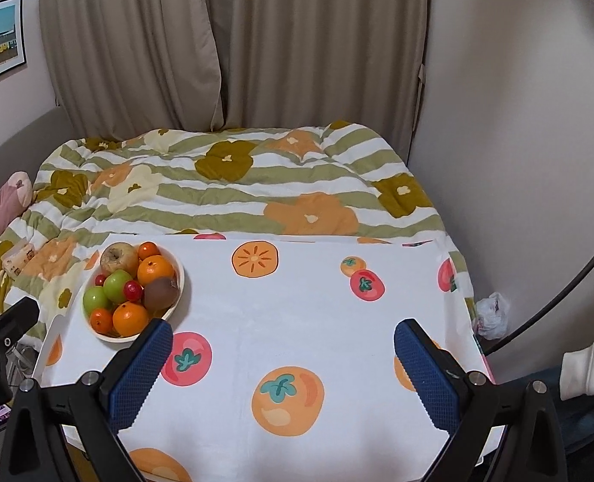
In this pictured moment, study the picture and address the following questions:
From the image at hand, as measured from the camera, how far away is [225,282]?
1.366 ft

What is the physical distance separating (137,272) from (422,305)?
467 millimetres

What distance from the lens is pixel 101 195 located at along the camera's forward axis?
861 millimetres

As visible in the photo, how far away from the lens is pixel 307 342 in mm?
351

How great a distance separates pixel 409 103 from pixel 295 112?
0.617m

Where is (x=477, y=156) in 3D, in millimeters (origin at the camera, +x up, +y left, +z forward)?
(330, -705, 812)

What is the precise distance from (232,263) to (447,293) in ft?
1.234

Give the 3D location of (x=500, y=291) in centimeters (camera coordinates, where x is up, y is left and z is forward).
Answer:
(-17.0, -71.4, 70.5)

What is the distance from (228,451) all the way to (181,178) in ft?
3.078

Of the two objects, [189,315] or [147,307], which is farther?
[189,315]

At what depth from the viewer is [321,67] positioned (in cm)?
111.6

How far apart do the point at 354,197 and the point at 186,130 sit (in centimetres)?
98.7

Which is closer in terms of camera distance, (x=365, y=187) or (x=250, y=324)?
(x=250, y=324)

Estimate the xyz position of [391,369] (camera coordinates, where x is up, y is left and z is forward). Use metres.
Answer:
(-0.178, -0.134, 0.321)

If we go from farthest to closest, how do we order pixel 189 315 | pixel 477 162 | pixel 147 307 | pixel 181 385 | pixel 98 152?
1. pixel 98 152
2. pixel 477 162
3. pixel 189 315
4. pixel 147 307
5. pixel 181 385

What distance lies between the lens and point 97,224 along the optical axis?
782 millimetres

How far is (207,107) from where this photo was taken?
3.626 ft

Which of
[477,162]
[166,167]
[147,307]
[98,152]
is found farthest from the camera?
[98,152]

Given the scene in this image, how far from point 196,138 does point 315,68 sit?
684mm

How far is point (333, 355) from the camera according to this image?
0.337 m

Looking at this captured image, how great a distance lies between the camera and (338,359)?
333 mm

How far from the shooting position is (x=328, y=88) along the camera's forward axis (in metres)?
1.200

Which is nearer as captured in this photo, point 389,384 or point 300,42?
point 389,384
